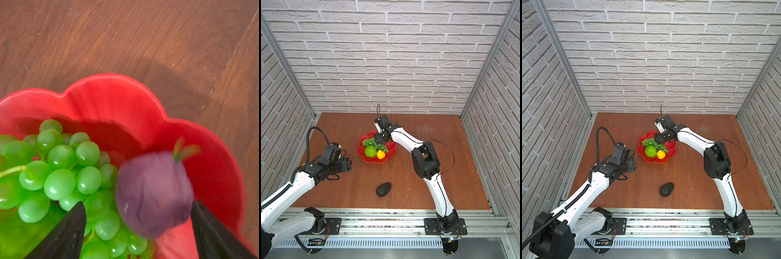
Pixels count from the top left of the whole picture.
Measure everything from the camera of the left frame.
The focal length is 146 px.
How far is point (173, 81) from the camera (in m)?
0.17
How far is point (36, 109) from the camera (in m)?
0.13
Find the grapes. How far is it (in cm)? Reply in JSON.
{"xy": [61, 170], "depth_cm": 10.3}
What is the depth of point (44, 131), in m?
0.12
